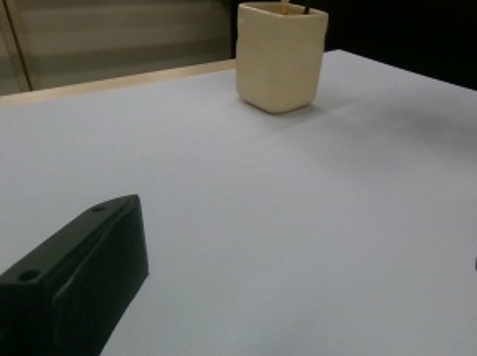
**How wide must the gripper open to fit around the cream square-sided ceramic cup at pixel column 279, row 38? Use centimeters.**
9.7

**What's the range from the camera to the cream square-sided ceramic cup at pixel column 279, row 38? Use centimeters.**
37.1

